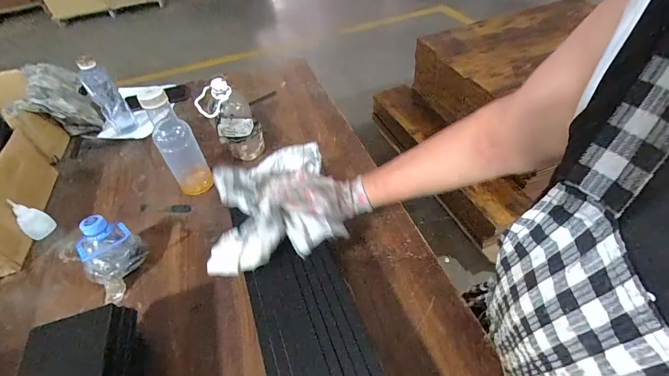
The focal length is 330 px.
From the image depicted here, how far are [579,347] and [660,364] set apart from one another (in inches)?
1.66

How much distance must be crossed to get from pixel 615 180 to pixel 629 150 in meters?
0.018

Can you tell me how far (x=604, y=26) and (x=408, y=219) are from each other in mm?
394

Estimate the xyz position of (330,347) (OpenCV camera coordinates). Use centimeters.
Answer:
(-0.4, 17.3, 35.8)

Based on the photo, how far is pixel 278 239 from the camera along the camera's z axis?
41.8 centimetres

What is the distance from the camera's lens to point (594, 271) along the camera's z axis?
0.198 metres

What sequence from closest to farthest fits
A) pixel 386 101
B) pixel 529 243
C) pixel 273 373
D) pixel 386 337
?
1. pixel 529 243
2. pixel 273 373
3. pixel 386 337
4. pixel 386 101

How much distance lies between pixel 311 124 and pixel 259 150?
13.4cm

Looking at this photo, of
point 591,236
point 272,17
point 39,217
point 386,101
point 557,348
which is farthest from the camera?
point 272,17

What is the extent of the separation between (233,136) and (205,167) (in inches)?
3.32

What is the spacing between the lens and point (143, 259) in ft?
1.699

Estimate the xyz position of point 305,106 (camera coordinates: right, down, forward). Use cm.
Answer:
(-6.8, -19.2, 78.0)

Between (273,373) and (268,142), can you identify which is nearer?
(273,373)

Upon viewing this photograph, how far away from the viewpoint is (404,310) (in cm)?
46.3

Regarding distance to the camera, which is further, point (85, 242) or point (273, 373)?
point (85, 242)

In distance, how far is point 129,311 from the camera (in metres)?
0.393

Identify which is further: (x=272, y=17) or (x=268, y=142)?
(x=272, y=17)

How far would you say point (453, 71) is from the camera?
1.313 metres

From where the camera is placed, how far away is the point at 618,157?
0.188 m

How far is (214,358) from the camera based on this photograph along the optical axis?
43.9cm

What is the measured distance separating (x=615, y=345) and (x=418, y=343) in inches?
10.90

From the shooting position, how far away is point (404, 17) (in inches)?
89.85

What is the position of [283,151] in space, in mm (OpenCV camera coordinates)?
(-85, -60, 548)
